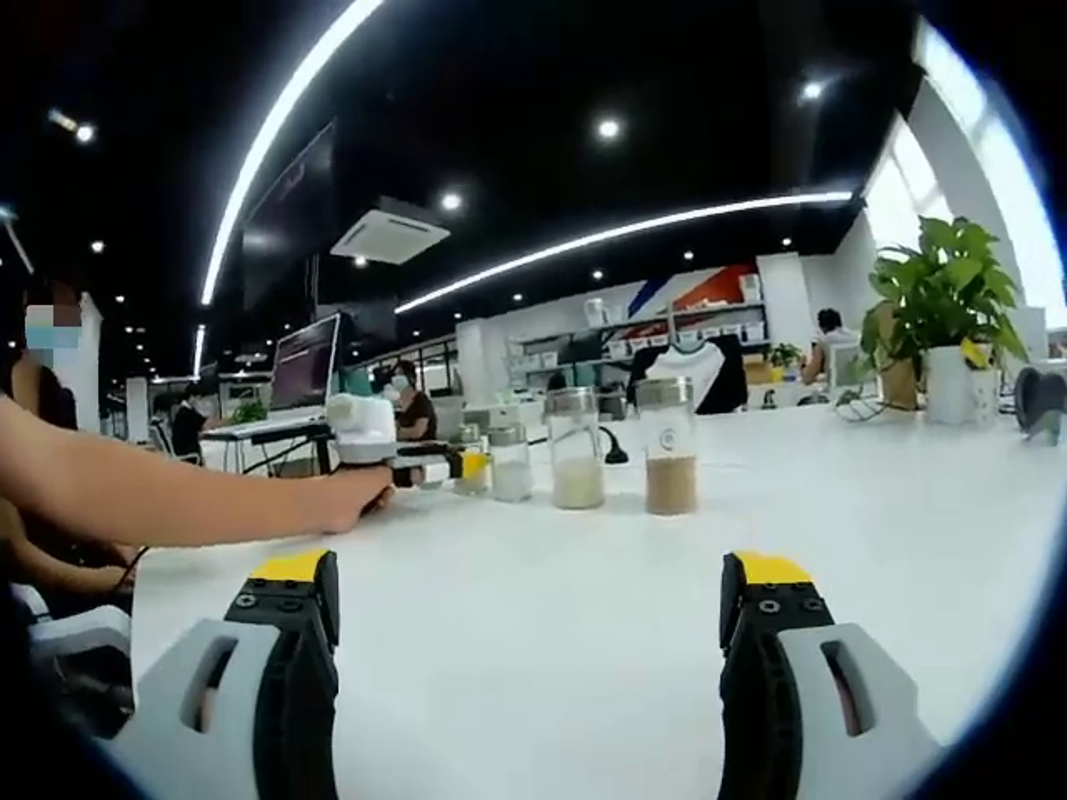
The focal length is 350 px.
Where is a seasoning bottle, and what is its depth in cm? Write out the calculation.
Location: (572, 415)
Edges: (552, 450), (598, 446)
Apparent span = sqrt((598 - 552)^2 + (450 - 446)^2) = 46 px
Actual span ≈ 4.6 cm
Depth = focal length * actual span / apparent span = 350 * 4.6 / 46 = 35.0 cm
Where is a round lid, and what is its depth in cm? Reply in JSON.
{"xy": [657, 392], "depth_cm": 28.4}
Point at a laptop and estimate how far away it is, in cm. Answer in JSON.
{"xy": [305, 357], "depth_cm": 75.8}
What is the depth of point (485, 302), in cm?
578.7
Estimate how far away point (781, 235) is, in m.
3.691
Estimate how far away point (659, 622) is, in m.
0.142
